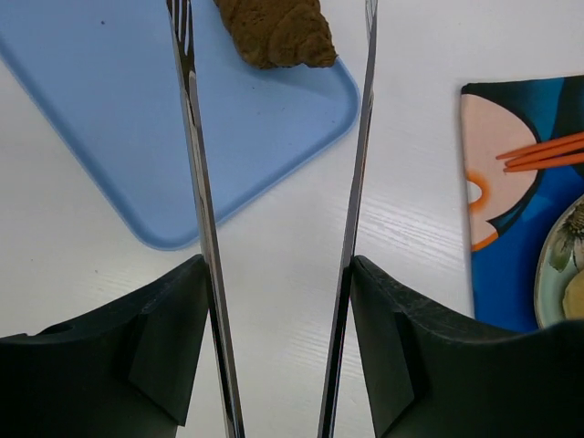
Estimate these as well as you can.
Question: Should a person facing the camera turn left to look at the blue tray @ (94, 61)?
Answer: no

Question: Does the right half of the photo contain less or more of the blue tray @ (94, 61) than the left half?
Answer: less

